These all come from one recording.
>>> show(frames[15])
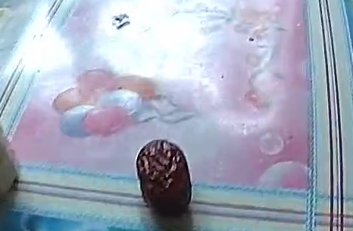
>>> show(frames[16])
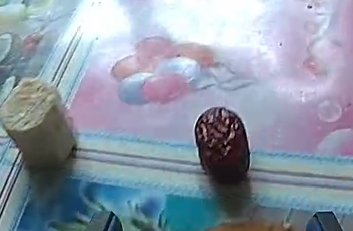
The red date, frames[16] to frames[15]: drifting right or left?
Left.

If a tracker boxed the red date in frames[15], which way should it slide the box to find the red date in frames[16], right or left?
Right.

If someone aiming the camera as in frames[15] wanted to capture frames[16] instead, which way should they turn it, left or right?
Left.

